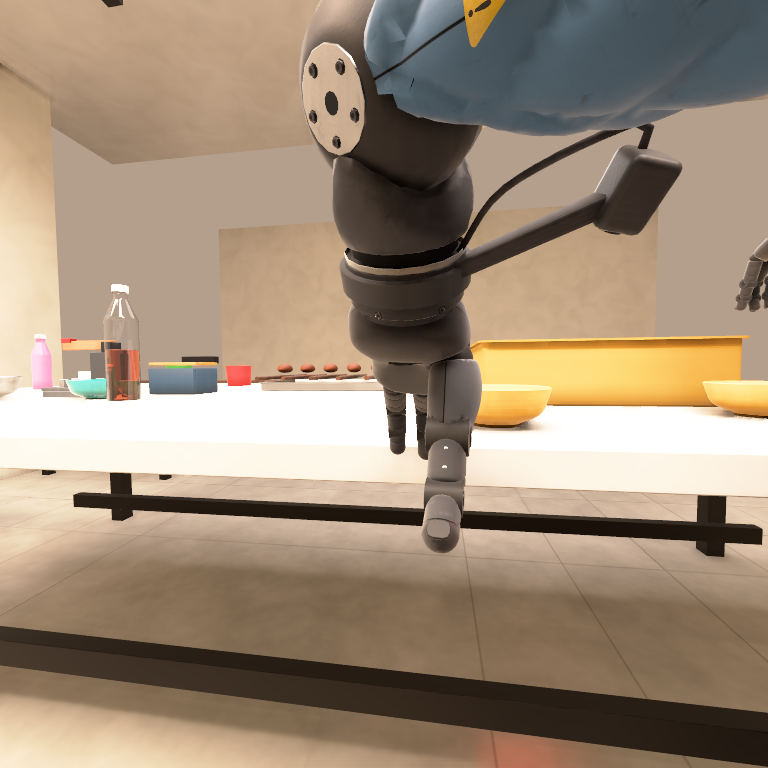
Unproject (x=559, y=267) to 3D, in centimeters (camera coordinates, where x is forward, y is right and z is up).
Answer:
(546.8, 261.7, 173.7)

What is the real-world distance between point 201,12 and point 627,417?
11.434 feet

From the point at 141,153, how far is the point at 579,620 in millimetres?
5409

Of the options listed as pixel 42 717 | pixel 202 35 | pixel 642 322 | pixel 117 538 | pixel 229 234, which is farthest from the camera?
pixel 229 234

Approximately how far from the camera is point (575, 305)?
17.913 ft

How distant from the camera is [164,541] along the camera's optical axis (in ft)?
5.853

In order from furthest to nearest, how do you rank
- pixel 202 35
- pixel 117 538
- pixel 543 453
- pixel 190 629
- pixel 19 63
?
pixel 19 63 > pixel 202 35 > pixel 117 538 > pixel 190 629 > pixel 543 453

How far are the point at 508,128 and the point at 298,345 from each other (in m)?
6.208

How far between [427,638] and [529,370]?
92.5 centimetres

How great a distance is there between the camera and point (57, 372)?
321.5 centimetres

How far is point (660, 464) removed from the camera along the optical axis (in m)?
0.335

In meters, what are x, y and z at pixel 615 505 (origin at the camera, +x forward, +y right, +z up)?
(2.198, 1.388, -0.728)

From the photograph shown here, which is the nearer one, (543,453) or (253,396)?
(543,453)

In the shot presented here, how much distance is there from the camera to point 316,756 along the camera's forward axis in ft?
2.598

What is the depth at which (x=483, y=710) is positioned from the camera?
66.3cm

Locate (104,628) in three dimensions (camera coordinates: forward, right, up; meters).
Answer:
(1.188, -0.906, -0.792)

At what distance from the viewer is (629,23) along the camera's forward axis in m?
0.073

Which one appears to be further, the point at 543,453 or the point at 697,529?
the point at 697,529

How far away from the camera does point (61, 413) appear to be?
659mm

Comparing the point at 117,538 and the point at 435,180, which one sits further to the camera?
the point at 117,538

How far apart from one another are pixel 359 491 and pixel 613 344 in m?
2.048

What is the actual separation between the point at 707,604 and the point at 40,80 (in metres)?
5.347

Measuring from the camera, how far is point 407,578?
145.6cm
